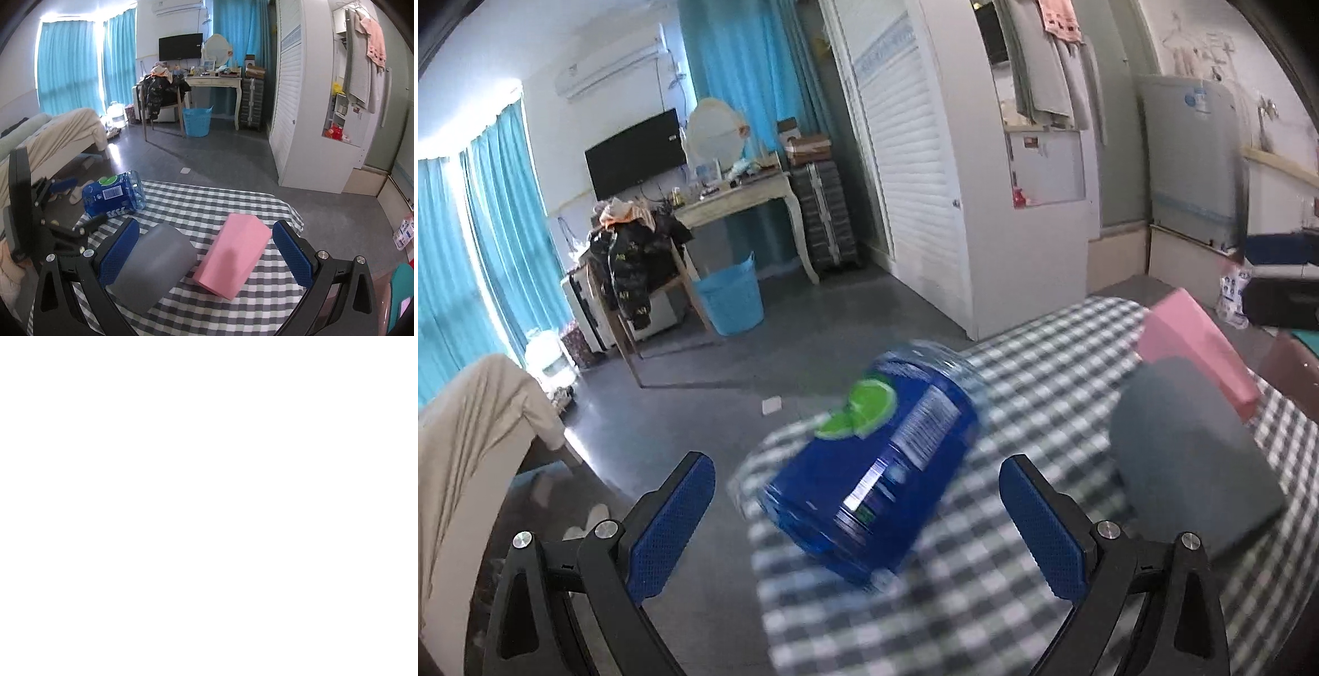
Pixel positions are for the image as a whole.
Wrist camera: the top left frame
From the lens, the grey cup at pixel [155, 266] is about 0.131 m away.
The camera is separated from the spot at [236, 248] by 0.154 m.
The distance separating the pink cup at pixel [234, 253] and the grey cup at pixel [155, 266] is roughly 0.082 m.
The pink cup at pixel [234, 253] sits 0.151 m from the camera.
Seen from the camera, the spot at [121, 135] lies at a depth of 2.059 m.
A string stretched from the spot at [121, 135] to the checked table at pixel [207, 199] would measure 2.246 m.
